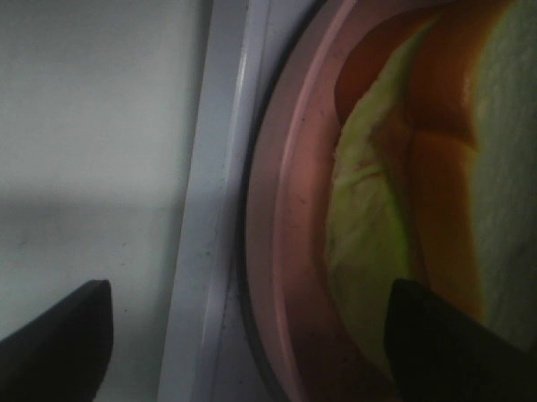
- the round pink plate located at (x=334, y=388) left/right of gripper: right
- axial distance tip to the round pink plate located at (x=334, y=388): 3.1cm
